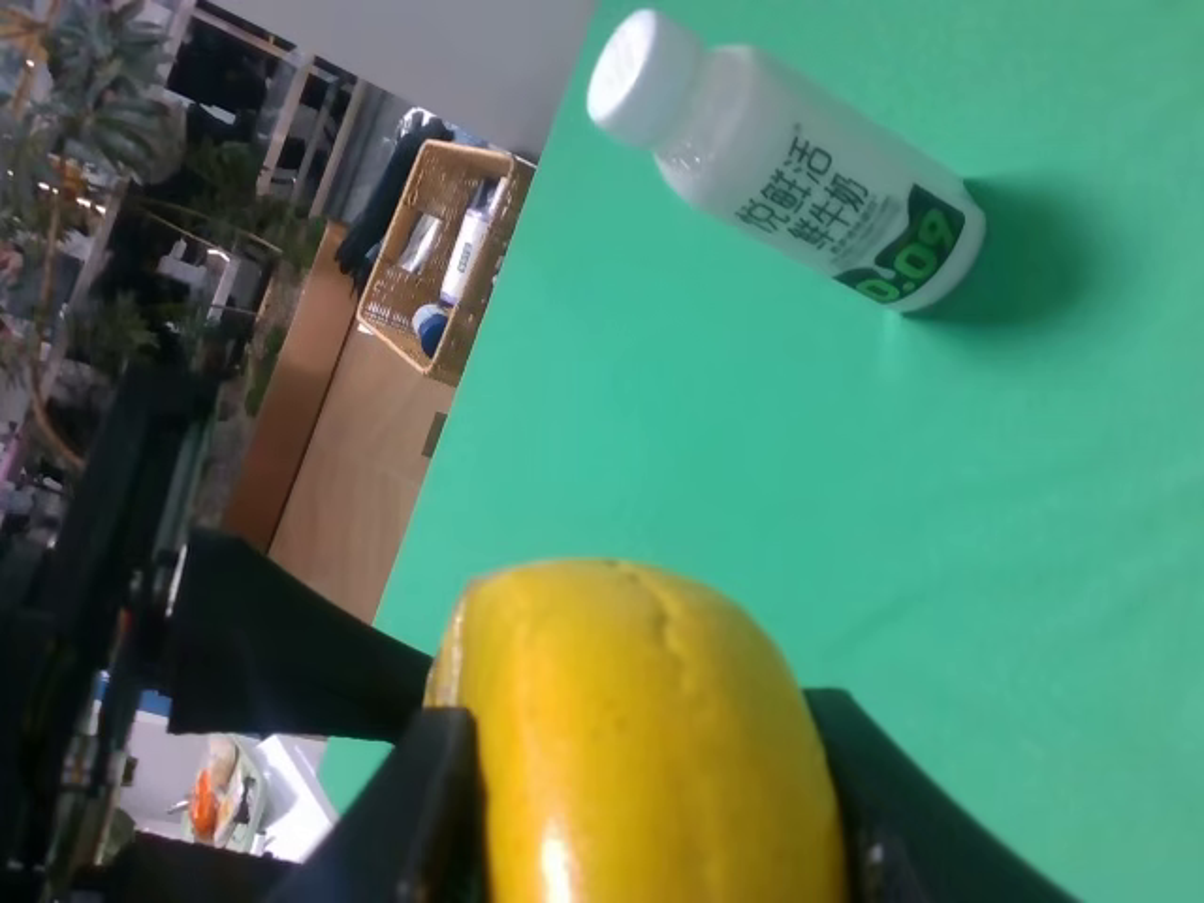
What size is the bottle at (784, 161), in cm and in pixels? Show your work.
True size ~ 15.2 cm
Edges: (600, 55), (968, 268)
Size in the image = sqrt((968 - 600)**2 + (268 - 55)**2) = 425 px
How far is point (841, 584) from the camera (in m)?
0.42
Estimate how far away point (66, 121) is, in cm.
348.3
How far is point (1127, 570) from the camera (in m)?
0.33
